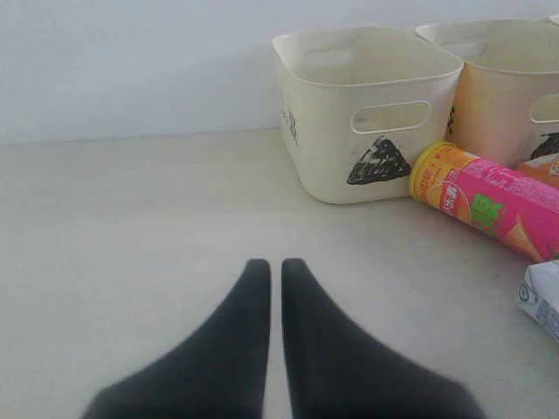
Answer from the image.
Of the spot at (x=278, y=65) and the spot at (x=40, y=129), which has the smaller depth? Reply in plain English.
In this photo, of the spot at (x=278, y=65) and the spot at (x=40, y=129), the one closer to the camera is the spot at (x=278, y=65).
Tell me how far into the scene the spot at (x=304, y=167) sits, measured from the camera. Reply in plain English.
From where the picture was taken, the spot at (x=304, y=167) is about 49.8 cm away.
Looking at this photo, what's the depth of the spot at (x=124, y=77)? Reply in plain English.
The camera's distance to the spot at (x=124, y=77) comes out to 63.4 cm.
What's the camera depth reading for the spot at (x=241, y=221)? Reply in plain English.
Along the camera's viewing axis, the spot at (x=241, y=221) is 47.5 cm out.
At what distance from the camera does the spot at (x=12, y=45) appear? Reply in plain English.
From the lens, the spot at (x=12, y=45) is about 59.6 cm away.
